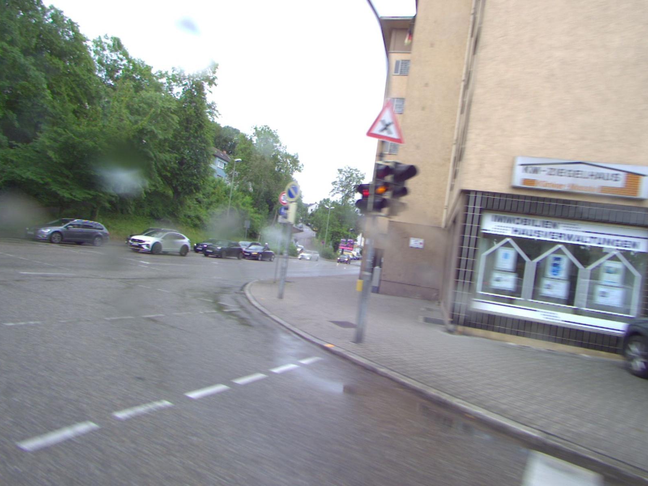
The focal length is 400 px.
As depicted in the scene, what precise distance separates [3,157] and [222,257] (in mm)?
16478

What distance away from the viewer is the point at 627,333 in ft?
24.1

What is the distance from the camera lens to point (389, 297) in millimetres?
18124

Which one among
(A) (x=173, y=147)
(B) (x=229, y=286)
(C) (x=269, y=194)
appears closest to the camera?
(B) (x=229, y=286)

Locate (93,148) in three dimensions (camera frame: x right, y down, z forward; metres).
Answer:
(-15.73, -6.20, 27.61)

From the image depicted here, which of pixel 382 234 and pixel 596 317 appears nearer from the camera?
pixel 596 317

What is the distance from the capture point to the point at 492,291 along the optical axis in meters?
9.97

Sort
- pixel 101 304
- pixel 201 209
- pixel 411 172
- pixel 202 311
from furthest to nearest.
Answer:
1. pixel 201 209
2. pixel 202 311
3. pixel 101 304
4. pixel 411 172

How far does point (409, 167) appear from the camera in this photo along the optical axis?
6.84 m

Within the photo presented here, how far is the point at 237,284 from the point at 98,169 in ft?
65.6

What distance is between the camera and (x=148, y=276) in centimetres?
1432

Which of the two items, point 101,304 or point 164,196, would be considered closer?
point 101,304

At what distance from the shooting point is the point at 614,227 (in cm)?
865

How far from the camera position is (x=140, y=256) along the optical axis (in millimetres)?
22065

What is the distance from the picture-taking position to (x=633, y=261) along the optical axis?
364 inches

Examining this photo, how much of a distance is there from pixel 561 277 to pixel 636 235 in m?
1.70

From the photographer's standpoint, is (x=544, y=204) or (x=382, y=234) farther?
(x=382, y=234)

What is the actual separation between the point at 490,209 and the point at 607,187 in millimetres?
2318

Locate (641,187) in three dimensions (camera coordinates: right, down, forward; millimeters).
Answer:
(6556, -1090, 8225)

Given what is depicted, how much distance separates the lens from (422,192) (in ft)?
60.9

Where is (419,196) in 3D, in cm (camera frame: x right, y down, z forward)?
(443, -207, 1859)

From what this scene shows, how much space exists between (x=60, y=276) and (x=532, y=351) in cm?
1206

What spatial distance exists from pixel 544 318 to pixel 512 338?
830 millimetres
